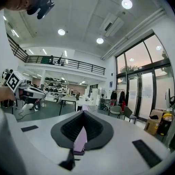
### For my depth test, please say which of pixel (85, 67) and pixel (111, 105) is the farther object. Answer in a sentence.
That's pixel (85, 67).

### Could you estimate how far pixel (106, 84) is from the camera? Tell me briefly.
Around 4.46 m.

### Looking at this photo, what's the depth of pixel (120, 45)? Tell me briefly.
Roughly 2.81 m from the viewpoint.

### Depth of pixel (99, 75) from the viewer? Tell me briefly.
Depth: 4.33 m.

